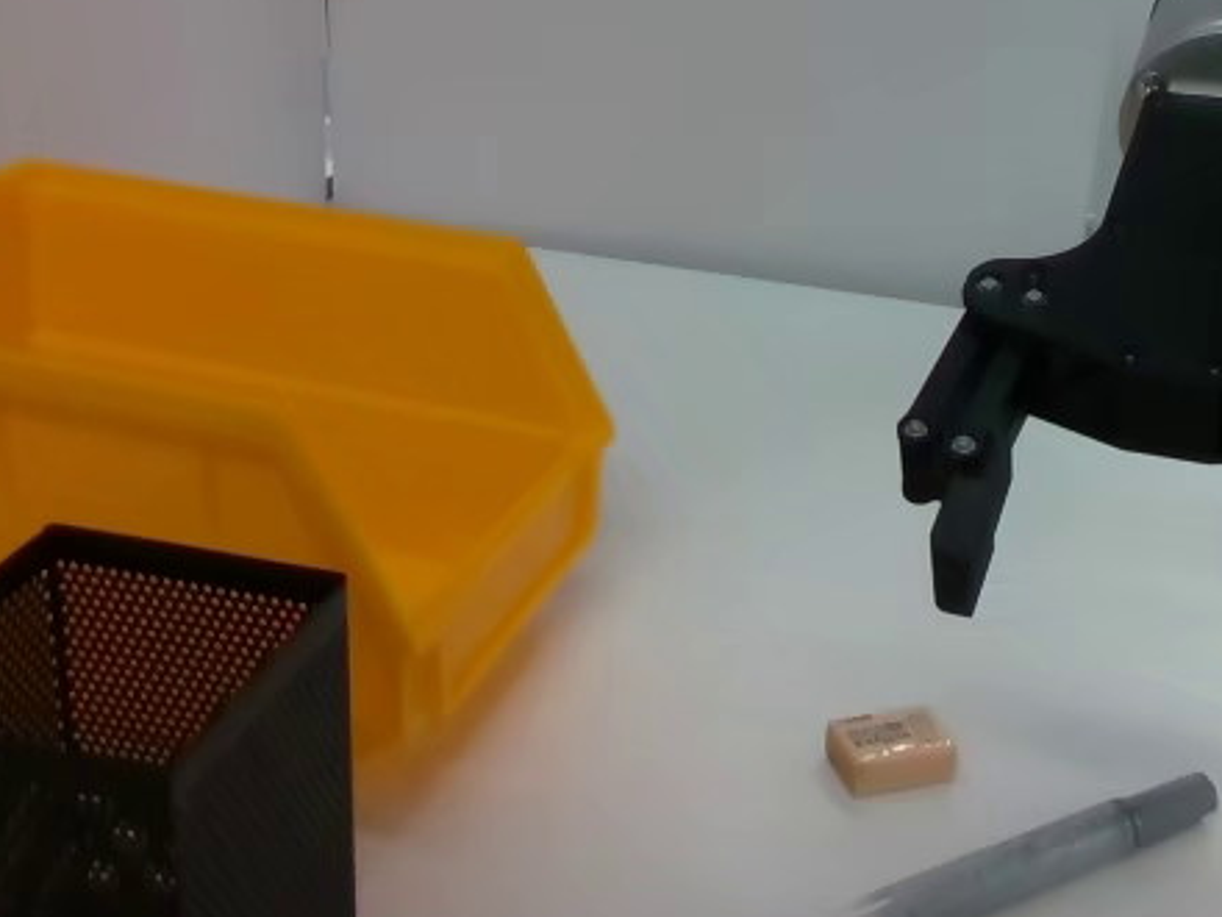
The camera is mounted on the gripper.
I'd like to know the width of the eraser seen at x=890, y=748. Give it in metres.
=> 0.023m
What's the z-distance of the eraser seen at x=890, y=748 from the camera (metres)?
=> 0.482m
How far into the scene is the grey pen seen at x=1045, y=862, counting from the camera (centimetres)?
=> 44.6cm
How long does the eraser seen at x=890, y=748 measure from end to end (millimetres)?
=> 36mm
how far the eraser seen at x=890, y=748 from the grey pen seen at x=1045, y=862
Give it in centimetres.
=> 5.6cm
